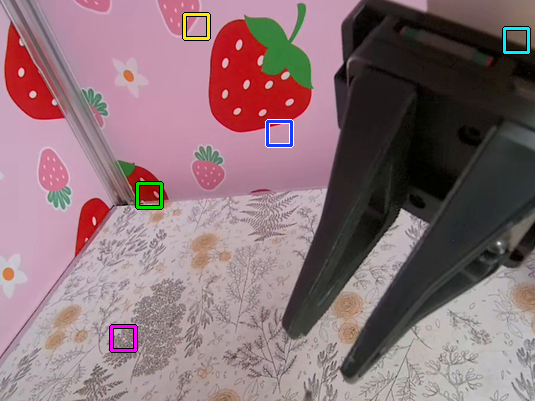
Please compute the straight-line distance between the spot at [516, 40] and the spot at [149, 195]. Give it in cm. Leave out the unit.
81.4

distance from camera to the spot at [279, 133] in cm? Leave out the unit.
71.8

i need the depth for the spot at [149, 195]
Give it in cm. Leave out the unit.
86.7

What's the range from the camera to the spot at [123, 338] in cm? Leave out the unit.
52.7

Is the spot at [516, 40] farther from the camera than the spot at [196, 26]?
No.

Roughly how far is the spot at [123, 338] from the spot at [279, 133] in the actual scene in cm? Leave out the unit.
39.7

